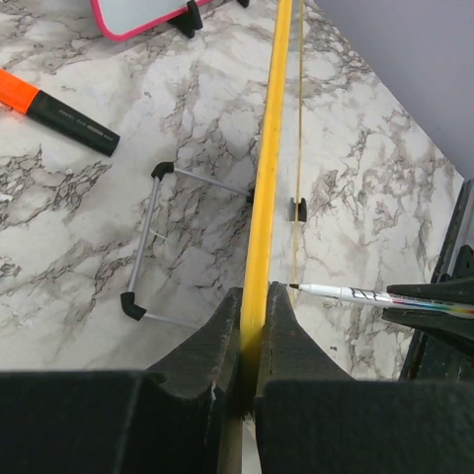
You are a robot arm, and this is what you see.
<question>If the arm must approach the orange cap at (12, 91) from the side without crossing over the yellow strip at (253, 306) in the image, should it come from the right or left?
a: left b: right</question>
<answer>a</answer>
<question>Suppose the robot spins its wrist half a turn around the camera's viewing axis. Would the yellow strip then appear right or left of the orange cap at (12, 91)?
a: right b: left</question>
<answer>b</answer>
<question>If the camera faces along -z, as in OpenGL, which would have the larger z coordinate, the yellow strip or the orange cap at (12, 91)?
a: the orange cap b: the yellow strip</question>
<answer>b</answer>
<question>If the orange cap at (12, 91) is ranked as less distant from the camera than the yellow strip, is that ranking wrong or correct?
a: correct b: wrong</question>
<answer>b</answer>
